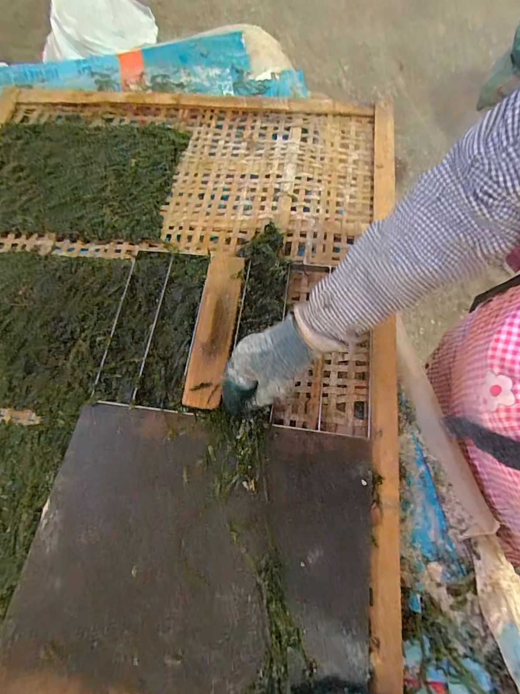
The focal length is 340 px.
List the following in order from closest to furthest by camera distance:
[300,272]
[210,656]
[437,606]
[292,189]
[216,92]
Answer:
1. [210,656]
2. [437,606]
3. [300,272]
4. [292,189]
5. [216,92]

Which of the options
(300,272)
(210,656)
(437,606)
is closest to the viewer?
(210,656)

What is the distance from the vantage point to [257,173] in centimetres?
60.8

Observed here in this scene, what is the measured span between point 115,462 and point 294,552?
9.25 inches

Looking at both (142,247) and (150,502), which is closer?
(150,502)

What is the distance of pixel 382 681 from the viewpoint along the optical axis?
0.336 metres

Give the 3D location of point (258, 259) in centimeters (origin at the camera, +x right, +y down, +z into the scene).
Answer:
(-0.2, -13.2, 51.5)

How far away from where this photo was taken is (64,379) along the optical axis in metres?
0.472

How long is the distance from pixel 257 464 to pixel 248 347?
0.458ft

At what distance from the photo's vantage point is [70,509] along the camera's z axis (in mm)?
401

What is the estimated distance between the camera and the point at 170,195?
1.951 feet

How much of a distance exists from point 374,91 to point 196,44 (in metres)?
1.435

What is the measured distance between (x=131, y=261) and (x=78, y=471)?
0.307 meters

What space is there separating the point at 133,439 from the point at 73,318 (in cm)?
20.8

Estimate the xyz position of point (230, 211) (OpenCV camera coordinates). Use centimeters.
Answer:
(-4.9, -23.0, 58.3)

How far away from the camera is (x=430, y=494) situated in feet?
1.387

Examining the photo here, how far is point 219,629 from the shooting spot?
34.6 centimetres

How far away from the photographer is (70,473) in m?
0.416

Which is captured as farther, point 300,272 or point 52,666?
point 300,272

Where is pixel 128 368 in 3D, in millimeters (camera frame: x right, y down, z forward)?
(-179, 29, 466)

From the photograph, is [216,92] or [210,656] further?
[216,92]

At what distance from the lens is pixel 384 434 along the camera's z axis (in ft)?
1.383

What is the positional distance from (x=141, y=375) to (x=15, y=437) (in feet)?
0.571
